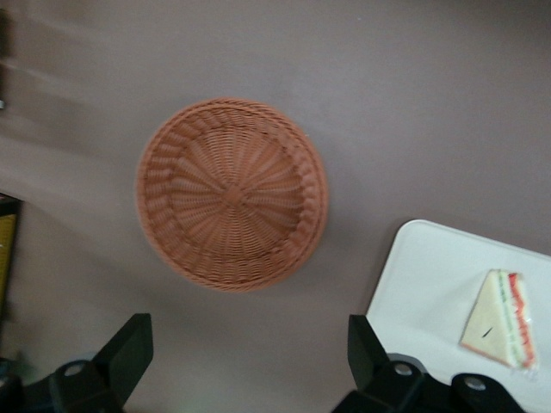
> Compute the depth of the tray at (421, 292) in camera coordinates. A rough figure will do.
around 55 centimetres
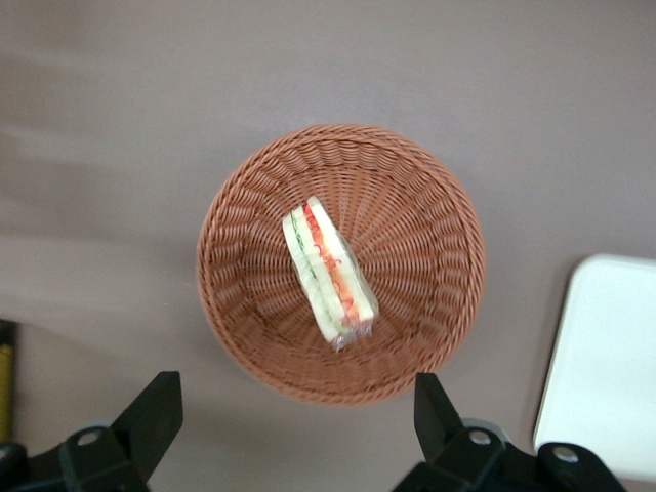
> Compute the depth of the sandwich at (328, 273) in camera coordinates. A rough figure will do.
around 36 centimetres
